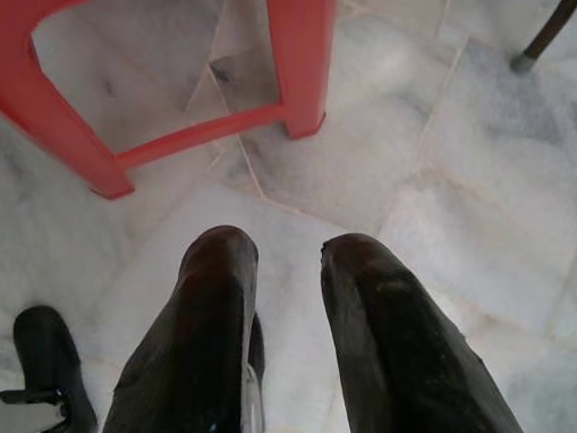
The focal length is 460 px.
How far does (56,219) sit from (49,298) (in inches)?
4.36

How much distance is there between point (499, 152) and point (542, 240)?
0.14m

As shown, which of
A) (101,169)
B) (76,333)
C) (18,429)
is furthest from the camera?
(76,333)

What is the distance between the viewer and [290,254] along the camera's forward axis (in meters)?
0.65

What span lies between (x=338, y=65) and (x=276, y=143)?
146 millimetres

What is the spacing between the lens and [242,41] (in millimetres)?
657

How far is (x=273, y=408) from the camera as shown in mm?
628

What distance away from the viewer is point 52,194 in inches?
24.67

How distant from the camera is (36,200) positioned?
0.62 metres

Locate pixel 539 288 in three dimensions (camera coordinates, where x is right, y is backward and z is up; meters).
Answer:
(0.363, -0.675, -0.105)

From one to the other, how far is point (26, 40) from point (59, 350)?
0.42 metres

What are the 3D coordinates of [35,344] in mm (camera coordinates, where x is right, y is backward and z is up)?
(-323, -571, -163)

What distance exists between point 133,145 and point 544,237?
60.9 centimetres

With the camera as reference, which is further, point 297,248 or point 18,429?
point 297,248

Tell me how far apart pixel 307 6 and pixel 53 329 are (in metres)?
0.50

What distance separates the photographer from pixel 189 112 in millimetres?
647

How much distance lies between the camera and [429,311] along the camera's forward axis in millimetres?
70

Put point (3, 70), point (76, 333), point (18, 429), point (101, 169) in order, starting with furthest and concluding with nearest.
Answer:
1. point (76, 333)
2. point (101, 169)
3. point (18, 429)
4. point (3, 70)

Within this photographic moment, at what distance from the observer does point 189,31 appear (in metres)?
0.65

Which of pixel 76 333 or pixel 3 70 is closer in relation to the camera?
pixel 3 70

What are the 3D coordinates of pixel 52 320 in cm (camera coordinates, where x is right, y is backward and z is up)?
(-31.4, -59.7, -13.8)

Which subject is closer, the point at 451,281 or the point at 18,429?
the point at 18,429

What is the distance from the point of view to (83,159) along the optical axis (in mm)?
481
